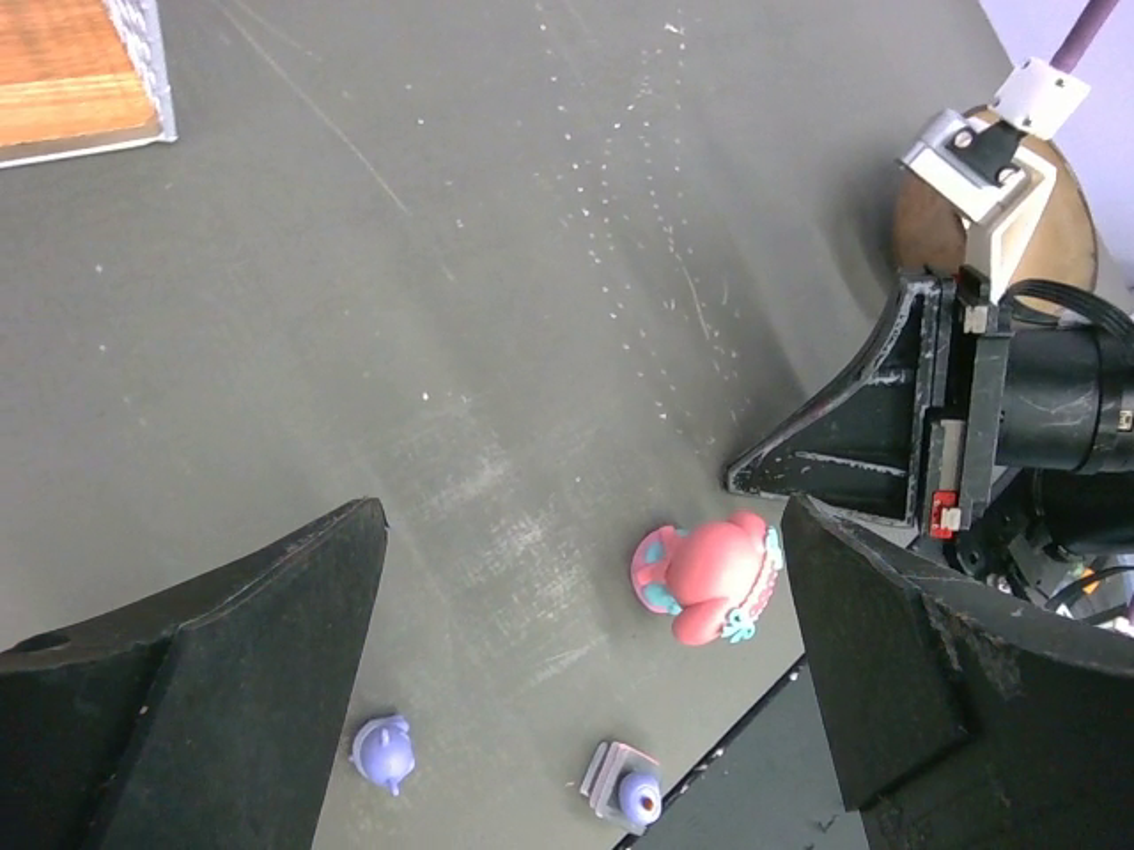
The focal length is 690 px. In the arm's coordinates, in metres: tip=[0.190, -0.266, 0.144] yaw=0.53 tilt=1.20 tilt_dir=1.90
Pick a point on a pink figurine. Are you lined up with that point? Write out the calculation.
Pink figurine: pixel (706, 576)
Where the gripper would land if lowered straight down: (426, 561)
Offset right in the image ≈ 0.094 m
Offset up in the image ≈ -0.005 m
Image right, in the arm's axes = (cos(yaw), sin(yaw)) = (cos(0.53), sin(0.53)) = (0.863, 0.506)
Image up, in the arm's axes = (-sin(yaw), cos(yaw)) = (-0.506, 0.863)
Move = offset right × image right + offset up × image up = 0.094 × (0.863, 0.506) + (-0.005) × (-0.506, 0.863) = (0.084, 0.043) m
Target = tip + move = (0.190, -0.266) + (0.084, 0.043) = (0.274, -0.223) m
Length of the move = √(0.084² + 0.043²) = 0.094 m
Lined up (within 0.02 m)? 0.094 ≥ 0.02, so no
